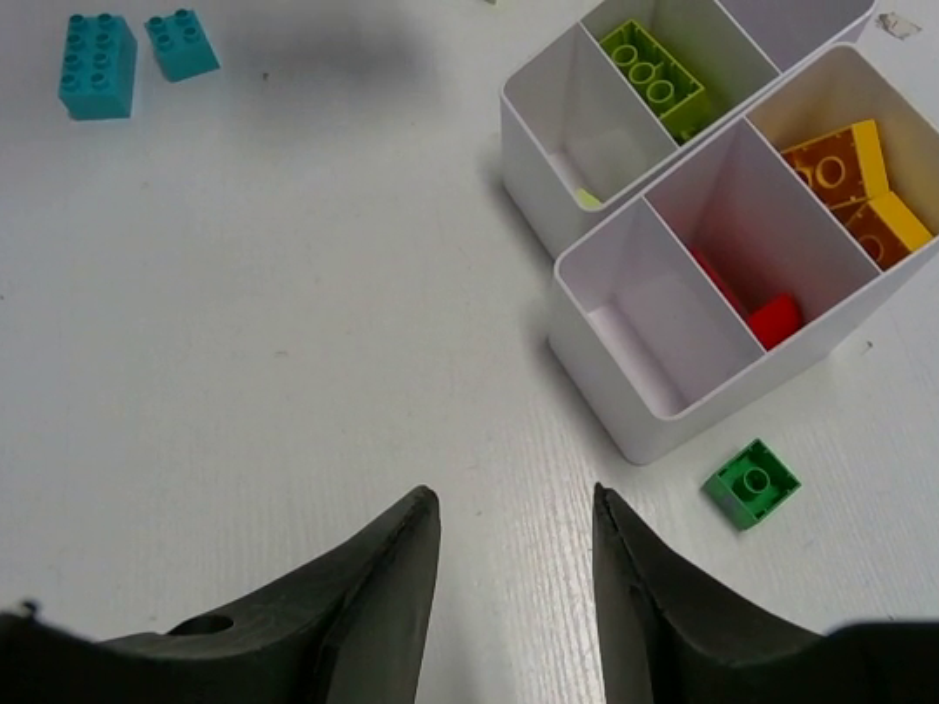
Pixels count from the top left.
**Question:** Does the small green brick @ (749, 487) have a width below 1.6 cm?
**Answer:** no

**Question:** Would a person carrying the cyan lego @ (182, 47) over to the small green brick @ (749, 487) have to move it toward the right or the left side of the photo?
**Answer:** right

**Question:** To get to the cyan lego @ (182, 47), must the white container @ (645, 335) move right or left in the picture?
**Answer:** left

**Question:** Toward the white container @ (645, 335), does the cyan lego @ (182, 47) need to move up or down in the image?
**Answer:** down

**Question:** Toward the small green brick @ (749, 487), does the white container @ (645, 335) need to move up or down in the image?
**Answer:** down

